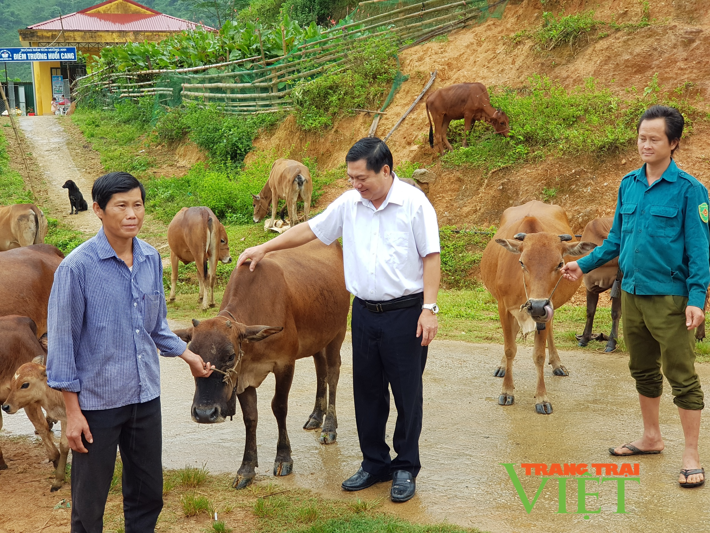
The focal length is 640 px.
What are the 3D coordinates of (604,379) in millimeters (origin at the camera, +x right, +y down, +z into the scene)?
(2670, 1209, 6793)

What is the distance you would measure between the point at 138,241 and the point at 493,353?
552 cm

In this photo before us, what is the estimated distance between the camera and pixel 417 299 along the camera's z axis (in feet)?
13.8

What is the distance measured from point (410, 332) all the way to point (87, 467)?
6.79ft

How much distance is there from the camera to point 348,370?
294 inches

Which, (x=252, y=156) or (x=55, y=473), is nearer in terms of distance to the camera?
(x=55, y=473)

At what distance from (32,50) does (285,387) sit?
32.2 m

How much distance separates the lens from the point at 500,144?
1430cm

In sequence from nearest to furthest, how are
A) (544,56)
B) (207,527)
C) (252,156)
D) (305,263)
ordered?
(207,527)
(305,263)
(544,56)
(252,156)

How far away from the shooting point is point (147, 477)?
325 centimetres

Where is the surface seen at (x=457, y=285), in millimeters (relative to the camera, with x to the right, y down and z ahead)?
(1849, 348, 11430)

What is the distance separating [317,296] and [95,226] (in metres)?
12.5

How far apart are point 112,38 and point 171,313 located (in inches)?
1369

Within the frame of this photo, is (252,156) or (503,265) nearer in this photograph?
(503,265)

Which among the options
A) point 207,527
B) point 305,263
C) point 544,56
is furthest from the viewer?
point 544,56

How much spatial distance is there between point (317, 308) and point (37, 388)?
2.19 meters

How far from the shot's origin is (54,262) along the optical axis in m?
6.76

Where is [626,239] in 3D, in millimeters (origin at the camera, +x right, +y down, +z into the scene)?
(1920, -192, 4488)

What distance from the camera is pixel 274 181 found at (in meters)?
15.2

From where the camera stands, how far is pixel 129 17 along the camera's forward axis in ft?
137

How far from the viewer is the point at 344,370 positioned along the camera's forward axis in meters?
7.46

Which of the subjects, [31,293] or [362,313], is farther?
[31,293]

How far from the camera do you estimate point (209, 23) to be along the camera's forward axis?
57.5 m
